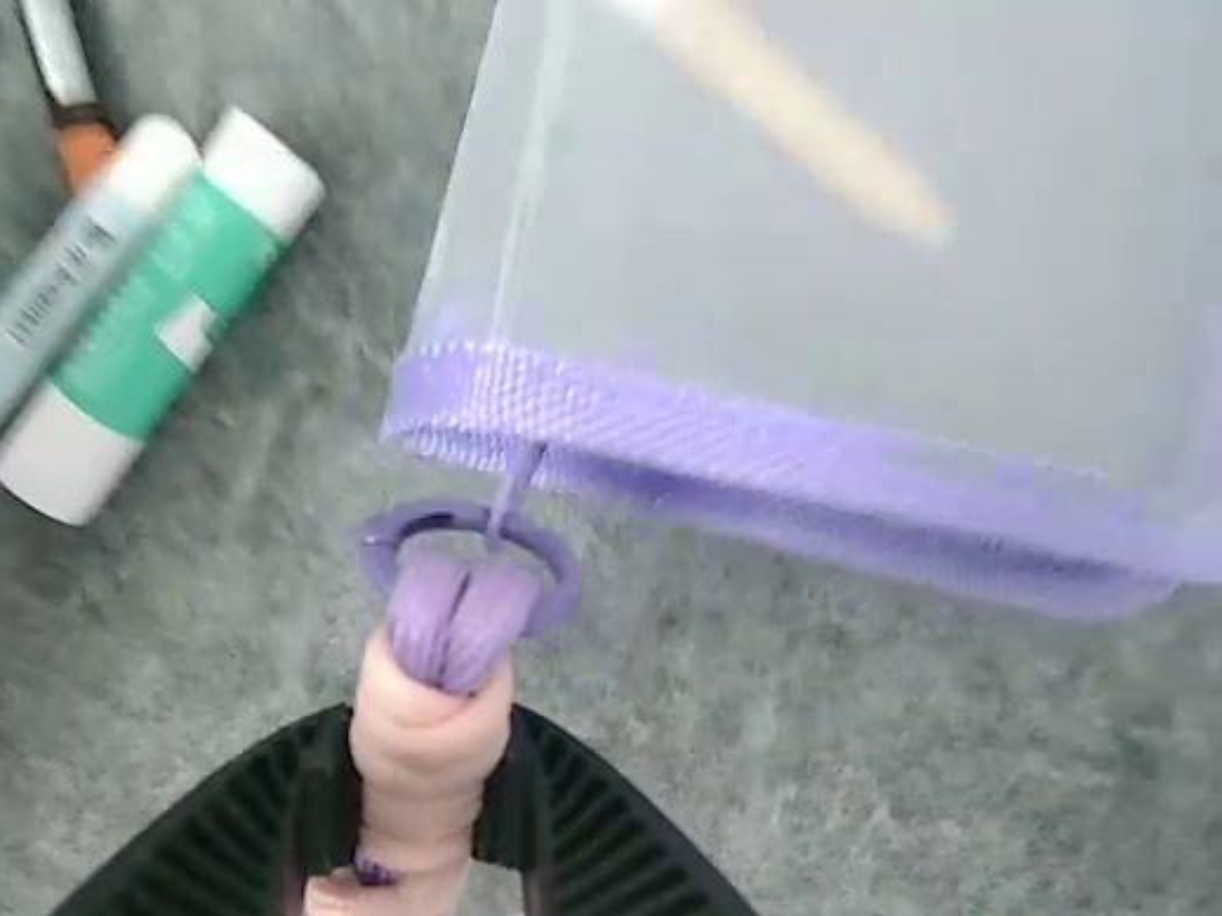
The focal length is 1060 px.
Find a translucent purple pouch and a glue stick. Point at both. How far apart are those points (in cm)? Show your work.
Translucent purple pouch: pixel (848, 283), depth ≈ 20.6 cm
Glue stick: pixel (83, 429), depth ≈ 19.8 cm
Gap across the image ≈ 14.8 cm
Depth gap = 20.6 - 19.8 = 0.8 cm
Total distance = sqrt(gap across the image^2 + depth gap^2) = sqrt(14.8^2 + 0.8^2) = 14.8 cm
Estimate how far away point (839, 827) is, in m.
0.224
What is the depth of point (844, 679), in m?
0.219
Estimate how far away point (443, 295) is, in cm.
20.9
